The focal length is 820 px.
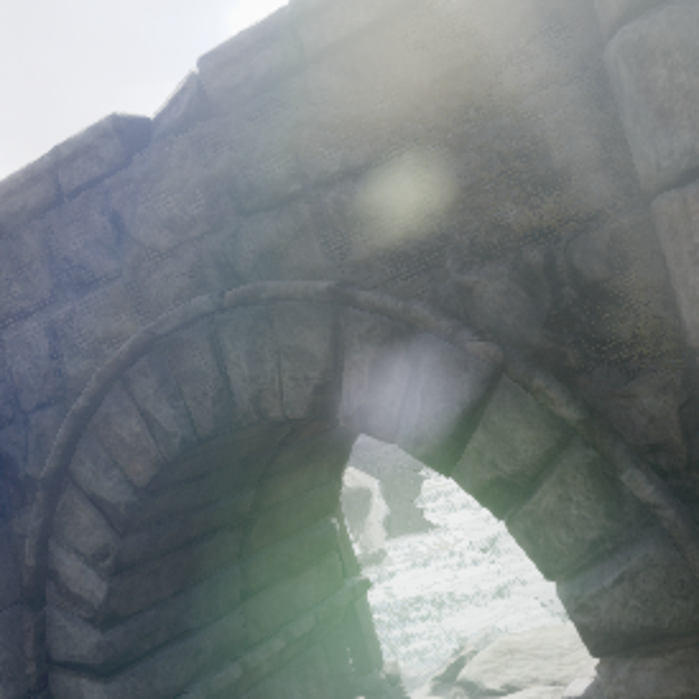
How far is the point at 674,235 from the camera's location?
2.95 m

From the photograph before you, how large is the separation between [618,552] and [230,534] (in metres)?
3.60

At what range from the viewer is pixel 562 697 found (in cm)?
1139

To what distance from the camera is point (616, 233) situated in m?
3.31

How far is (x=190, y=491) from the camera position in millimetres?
5643

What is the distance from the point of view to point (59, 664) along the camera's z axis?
19.4 feet

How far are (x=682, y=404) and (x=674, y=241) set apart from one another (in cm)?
70

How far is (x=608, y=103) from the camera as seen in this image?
3.24m

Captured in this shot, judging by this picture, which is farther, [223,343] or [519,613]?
[519,613]

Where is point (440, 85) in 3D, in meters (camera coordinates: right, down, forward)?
(0.43, -1.23, 3.67)

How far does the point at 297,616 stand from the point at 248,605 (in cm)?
61

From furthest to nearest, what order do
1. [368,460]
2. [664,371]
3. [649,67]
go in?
[368,460], [664,371], [649,67]

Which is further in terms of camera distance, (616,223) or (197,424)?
(197,424)

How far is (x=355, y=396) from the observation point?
4153 mm

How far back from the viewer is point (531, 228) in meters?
3.52

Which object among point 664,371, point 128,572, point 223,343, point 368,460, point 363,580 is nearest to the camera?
point 664,371

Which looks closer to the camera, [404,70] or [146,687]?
[404,70]

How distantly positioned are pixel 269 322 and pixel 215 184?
0.84 metres

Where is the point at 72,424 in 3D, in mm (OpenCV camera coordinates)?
(-1744, 455, 5392)

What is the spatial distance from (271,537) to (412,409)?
10.7 feet

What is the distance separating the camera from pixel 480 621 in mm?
21249

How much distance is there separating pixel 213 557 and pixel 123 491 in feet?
4.21

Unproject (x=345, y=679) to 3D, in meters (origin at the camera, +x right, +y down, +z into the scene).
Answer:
(0.00, 2.92, 7.60)
